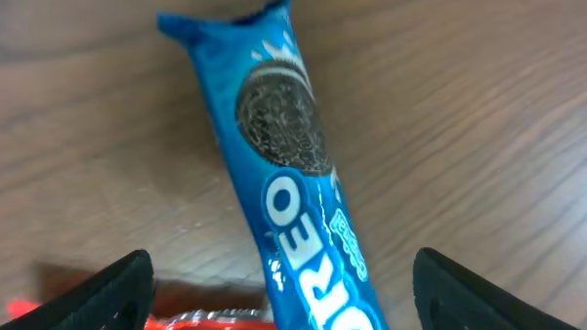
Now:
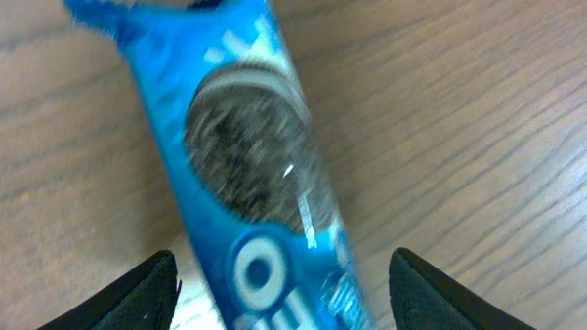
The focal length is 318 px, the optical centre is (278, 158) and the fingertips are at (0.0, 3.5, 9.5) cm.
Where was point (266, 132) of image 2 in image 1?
[289, 106]
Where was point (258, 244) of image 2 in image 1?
[282, 181]
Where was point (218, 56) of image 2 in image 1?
[259, 55]
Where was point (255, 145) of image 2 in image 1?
[280, 114]
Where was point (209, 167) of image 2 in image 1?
[251, 129]
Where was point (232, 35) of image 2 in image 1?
[267, 42]
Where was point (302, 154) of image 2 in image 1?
[312, 123]
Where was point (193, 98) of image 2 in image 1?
[242, 83]
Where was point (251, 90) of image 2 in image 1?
[280, 79]
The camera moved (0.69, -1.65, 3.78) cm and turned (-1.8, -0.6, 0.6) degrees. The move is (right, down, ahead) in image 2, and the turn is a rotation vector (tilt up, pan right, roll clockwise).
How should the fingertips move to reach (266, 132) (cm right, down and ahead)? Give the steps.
Same point in image 1: (289, 106)
Lens distortion: small
Without the rotation = (289, 106) rotated by (1.8, 0.6, -0.6) degrees = (292, 96)
Disparity in y = 96 - 132 = -36 px
Pixels from centre = 96 - 158 = -62 px
Depth = (focal length × move down - pixels from centre × move ahead) / disparity = (318 × (-1.65) - (-62) × 3.78) / (-36) = (-524.7 - (-234.36)) / (-36) = -290.34 / (-36) = 8.1 cm
Right of the camera = (x - centre x) × depth / focal length = (266 - 278) × 8.1 / 318 = -0.3 cm
Down from the camera = (y - centre y) × depth / focal length = (132 - 158) × 8.1 / 318 = -0.7 cm
From the fingertips = (right, down, depth) - fingertips = (-0.3, -0.7, 8.1) - (0.0, 3.5, 9.5) = (-0.3, -4.2, -1.4) cm
Would the fingertips close on that exact spot? no
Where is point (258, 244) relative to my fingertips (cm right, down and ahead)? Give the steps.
Same point in image 1: (282, 181)
Lens distortion: small
Without the rotation = (282, 181) rotated by (1.8, 0.6, -0.6) degrees = (286, 171)
Disparity in y = 171 - 244 = -73 px
Pixels from centre = 171 - 158 = 13 px
Depth = (focal length × move down - pixels from centre × move ahead) / disparity = (318 × (-1.65) - 13 × 3.78) / (-73) = (-524.7 - 49.14) / (-73) = -573.84 / (-73) = 7.9 cm
Right of the camera = (x - centre x) × depth / focal length = (258 - 278) × 7.9 / 318 = -0.5 cm
Down from the camera = (y - centre y) × depth / focal length = (244 - 158) × 7.9 / 318 = 2.1 cm
From the fingertips = (right, down, depth) - fingertips = (-0.5, 2.1, 7.9) - (0.0, 3.5, 9.5) = (-0.5, -1.4, -1.6) cm
Would the fingertips close on that exact spot? no
